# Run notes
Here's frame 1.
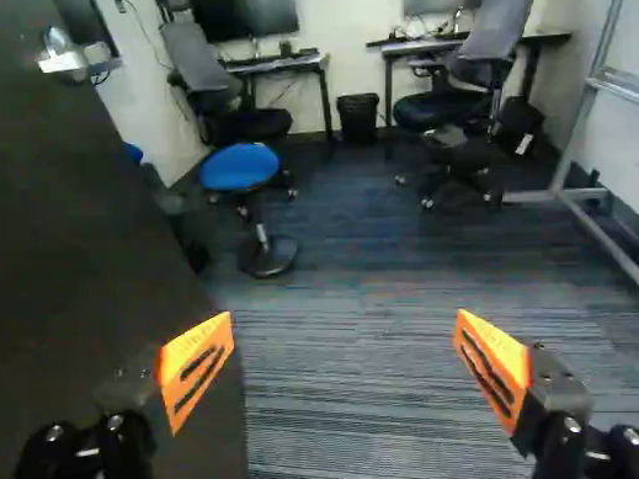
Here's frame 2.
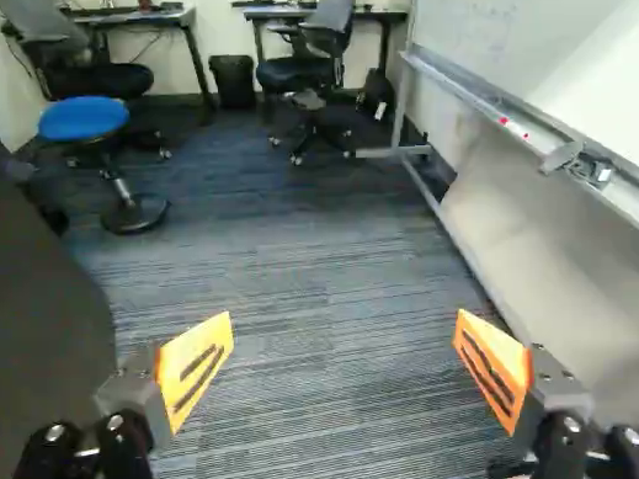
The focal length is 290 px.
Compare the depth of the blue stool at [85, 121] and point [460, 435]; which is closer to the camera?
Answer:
Point [460, 435]
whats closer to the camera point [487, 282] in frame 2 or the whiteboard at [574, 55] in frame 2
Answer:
The whiteboard at [574, 55] in frame 2
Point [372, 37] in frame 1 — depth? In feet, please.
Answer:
7.9 feet
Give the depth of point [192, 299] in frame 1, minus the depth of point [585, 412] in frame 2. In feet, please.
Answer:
2.1 feet
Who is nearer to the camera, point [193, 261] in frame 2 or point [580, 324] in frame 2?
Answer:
Point [580, 324] in frame 2
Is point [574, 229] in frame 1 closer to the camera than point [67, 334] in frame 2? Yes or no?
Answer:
No
